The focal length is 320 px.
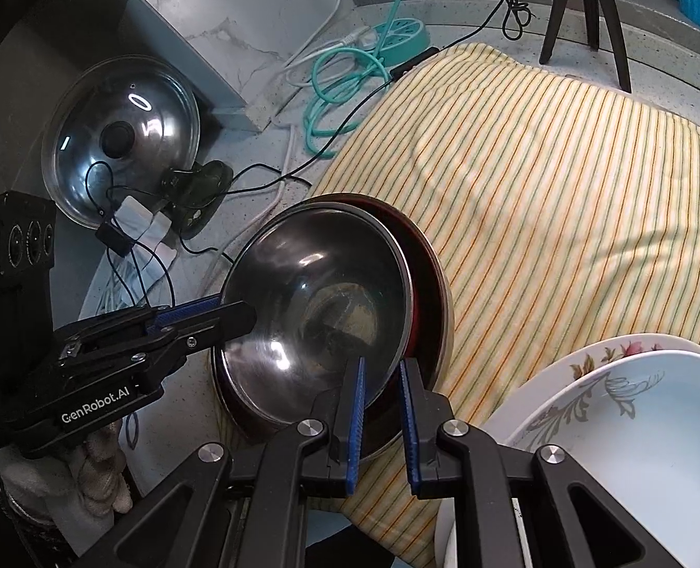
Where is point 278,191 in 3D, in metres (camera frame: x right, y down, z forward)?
(-0.083, -0.105, 0.353)

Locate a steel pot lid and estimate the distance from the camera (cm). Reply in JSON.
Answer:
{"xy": [120, 138], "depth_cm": 37.2}

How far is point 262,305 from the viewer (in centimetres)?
18.5

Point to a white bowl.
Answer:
(661,445)

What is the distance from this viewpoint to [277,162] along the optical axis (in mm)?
389

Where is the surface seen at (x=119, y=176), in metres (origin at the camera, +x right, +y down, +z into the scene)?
(-0.378, -0.173, 0.401)

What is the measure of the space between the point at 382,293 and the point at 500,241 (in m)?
0.094

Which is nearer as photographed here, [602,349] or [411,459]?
[411,459]

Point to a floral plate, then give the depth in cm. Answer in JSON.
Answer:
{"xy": [599, 355], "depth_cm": 11.9}

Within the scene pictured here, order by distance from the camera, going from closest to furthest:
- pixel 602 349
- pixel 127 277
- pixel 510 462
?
pixel 510 462 → pixel 602 349 → pixel 127 277

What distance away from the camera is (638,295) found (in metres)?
0.134

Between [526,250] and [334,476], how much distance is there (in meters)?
0.175

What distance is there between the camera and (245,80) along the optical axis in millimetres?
392

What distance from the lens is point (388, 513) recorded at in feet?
0.539

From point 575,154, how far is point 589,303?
0.383 feet

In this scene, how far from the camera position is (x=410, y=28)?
1.145 ft

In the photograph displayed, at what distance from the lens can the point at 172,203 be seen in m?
0.460

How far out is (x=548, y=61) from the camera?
25.3 centimetres

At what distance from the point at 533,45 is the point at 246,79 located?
0.407 m

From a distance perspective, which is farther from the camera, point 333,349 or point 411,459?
point 333,349
